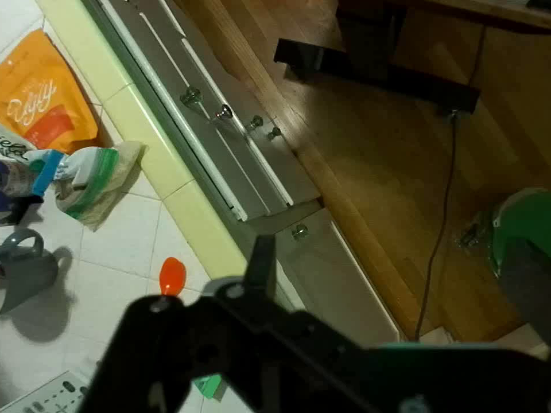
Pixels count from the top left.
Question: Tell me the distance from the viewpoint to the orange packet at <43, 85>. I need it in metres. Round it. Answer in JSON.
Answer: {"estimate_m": 0.6}

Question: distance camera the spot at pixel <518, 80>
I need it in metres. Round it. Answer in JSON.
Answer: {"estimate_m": 1.3}

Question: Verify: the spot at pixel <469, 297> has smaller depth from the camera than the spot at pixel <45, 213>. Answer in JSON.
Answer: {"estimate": false}

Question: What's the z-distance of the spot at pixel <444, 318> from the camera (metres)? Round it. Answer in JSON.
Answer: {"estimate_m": 1.4}

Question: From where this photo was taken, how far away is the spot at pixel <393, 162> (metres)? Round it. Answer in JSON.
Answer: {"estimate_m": 1.4}

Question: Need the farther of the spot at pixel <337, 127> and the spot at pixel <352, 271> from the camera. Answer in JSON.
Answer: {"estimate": "spot at pixel <337, 127>"}

